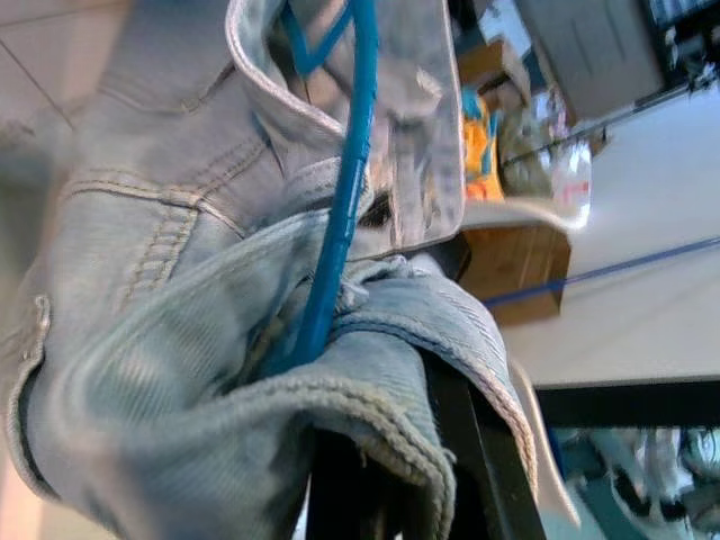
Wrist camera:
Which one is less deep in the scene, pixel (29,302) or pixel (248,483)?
Pixel (248,483).
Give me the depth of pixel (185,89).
About 13.2 centimeters.
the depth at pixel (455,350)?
About 7.1 centimeters.
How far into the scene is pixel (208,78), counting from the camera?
About 12.7 centimeters.
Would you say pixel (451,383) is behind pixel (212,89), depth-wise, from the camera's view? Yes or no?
No.
